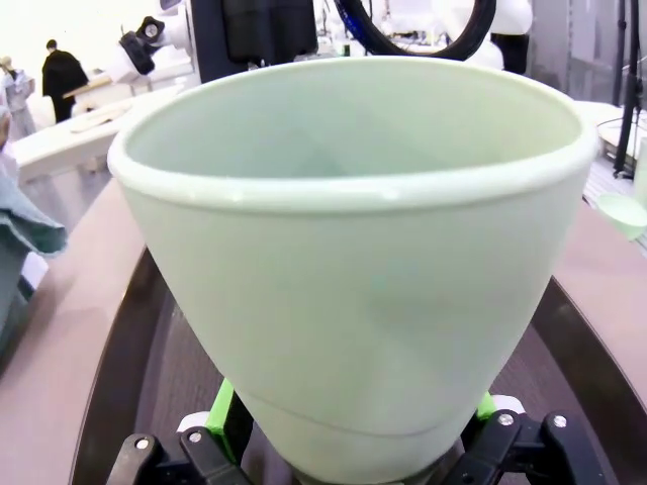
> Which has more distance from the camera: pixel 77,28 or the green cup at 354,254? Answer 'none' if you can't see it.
Pixel 77,28, by depth.
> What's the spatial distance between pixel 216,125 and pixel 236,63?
Around 14.8 cm.
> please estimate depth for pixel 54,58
The depth is 313.2 cm.
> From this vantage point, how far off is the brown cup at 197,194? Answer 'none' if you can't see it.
none
